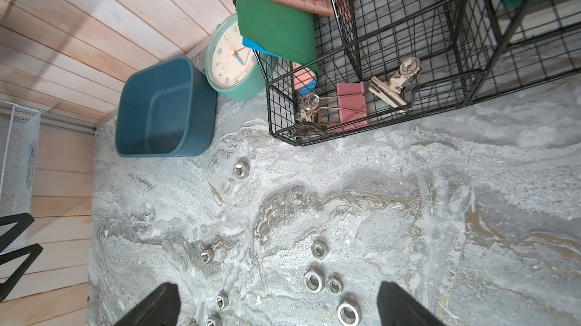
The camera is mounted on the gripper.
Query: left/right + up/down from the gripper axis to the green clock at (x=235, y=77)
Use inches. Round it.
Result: Go 3 in to the left and 2 in up.
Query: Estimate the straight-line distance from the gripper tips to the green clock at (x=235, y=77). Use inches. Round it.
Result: It's 13 in.
